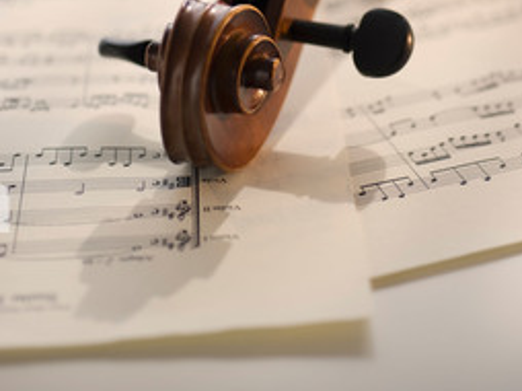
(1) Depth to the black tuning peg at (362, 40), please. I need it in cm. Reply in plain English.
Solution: I'd say 53.3 centimeters.
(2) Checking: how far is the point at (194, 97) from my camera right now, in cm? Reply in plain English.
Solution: Around 49.6 centimeters.
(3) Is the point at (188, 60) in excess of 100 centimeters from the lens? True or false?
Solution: false
